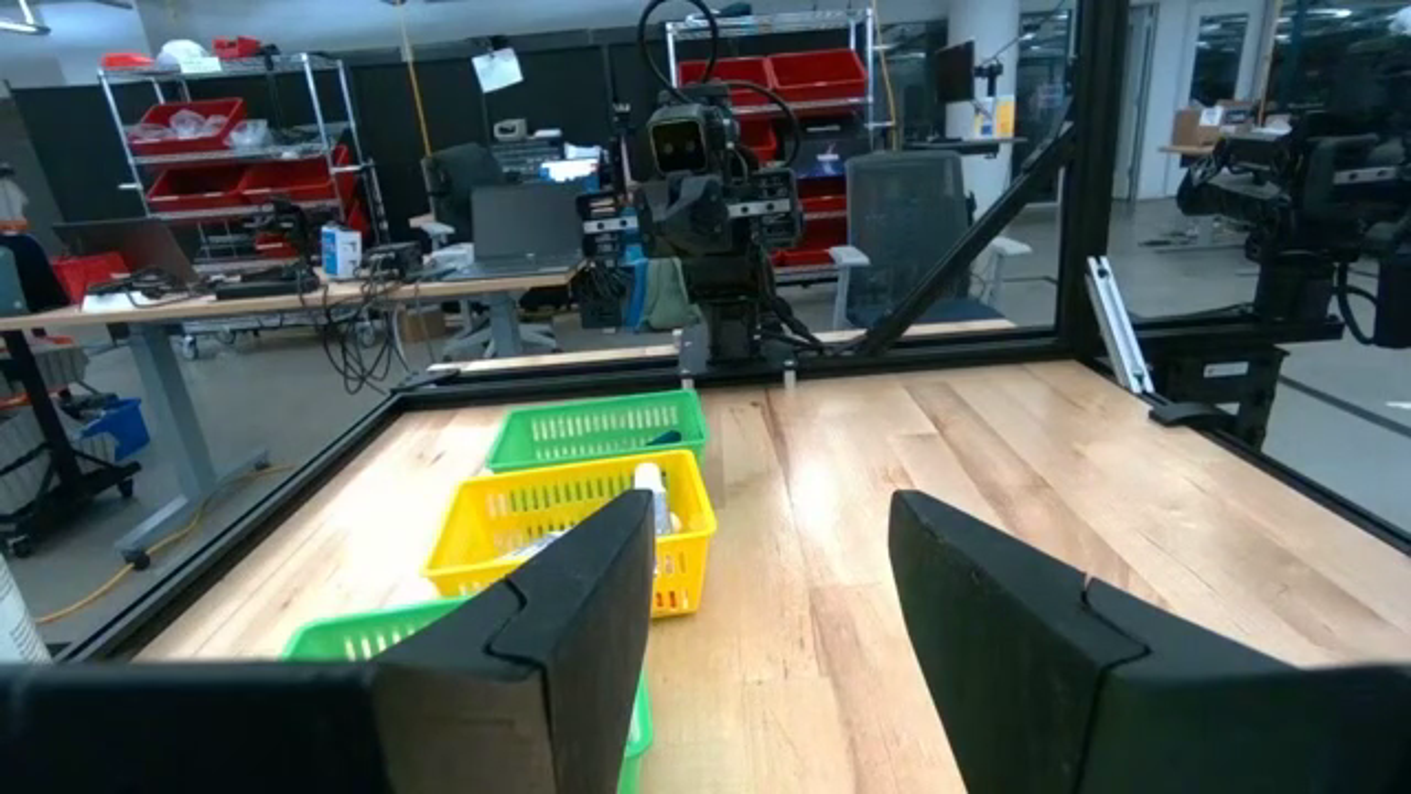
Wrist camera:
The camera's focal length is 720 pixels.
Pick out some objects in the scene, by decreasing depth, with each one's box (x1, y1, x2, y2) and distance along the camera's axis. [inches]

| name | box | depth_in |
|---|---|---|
| red plastic bin | [238, 146, 357, 203] | 154.5 |
| red plastic bin | [148, 165, 247, 212] | 150.8 |
| red plastic bin | [130, 99, 247, 157] | 145.4 |
| red plastic bin | [769, 49, 866, 101] | 138.2 |
| blue bin | [82, 399, 150, 461] | 112.6 |
| office chair | [831, 150, 1032, 329] | 110.1 |
| laptop | [53, 218, 201, 287] | 91.9 |
| red plastic bin | [51, 254, 130, 304] | 86.0 |
| green plastic basket | [485, 390, 708, 472] | 23.0 |
| yellow plastic basket | [423, 450, 717, 618] | 18.1 |
| wooden desk | [141, 362, 1411, 794] | 13.8 |
| green plastic basket | [282, 598, 653, 794] | 12.8 |

